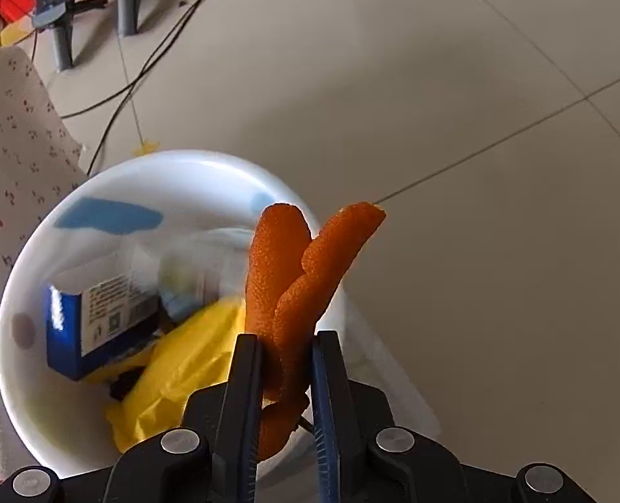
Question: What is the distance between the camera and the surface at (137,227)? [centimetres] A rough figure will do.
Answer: It's about 30 cm away.

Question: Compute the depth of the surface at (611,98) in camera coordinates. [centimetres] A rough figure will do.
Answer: Around 58 cm.

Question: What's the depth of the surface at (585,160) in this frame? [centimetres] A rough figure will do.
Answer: Looks like 55 cm.

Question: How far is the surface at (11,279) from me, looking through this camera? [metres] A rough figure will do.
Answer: It's 0.24 m away.

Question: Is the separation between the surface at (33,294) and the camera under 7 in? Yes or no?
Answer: no

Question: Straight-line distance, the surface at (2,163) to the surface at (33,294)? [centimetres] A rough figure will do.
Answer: approx 15 cm

